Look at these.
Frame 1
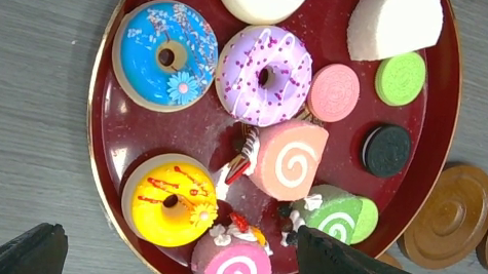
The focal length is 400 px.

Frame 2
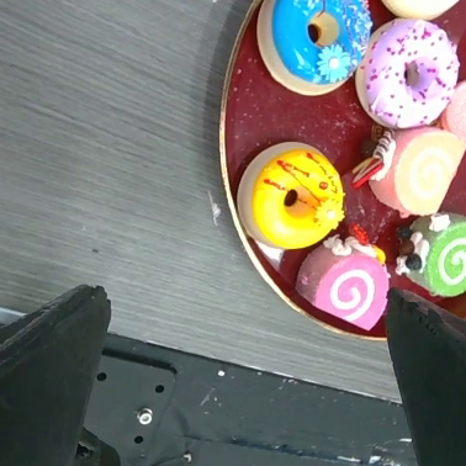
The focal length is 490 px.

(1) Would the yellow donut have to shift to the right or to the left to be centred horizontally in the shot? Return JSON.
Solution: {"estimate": "left"}
